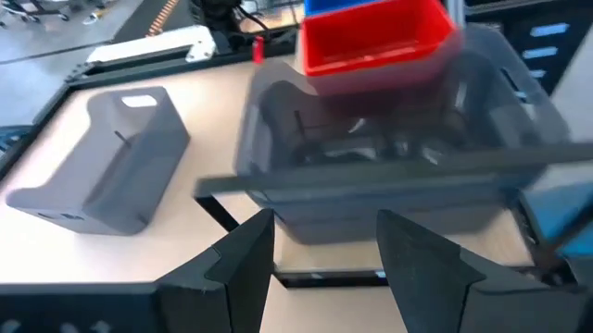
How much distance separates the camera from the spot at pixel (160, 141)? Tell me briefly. Close to 0.386 metres.
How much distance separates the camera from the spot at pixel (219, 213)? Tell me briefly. Close to 0.169 metres.
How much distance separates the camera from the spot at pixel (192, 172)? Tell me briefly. Close to 0.409 metres.
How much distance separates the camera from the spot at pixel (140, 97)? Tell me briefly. Close to 0.433 metres.
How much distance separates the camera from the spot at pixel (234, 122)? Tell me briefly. Close to 0.453 metres.
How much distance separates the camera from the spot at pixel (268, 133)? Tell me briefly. Close to 0.264 metres.
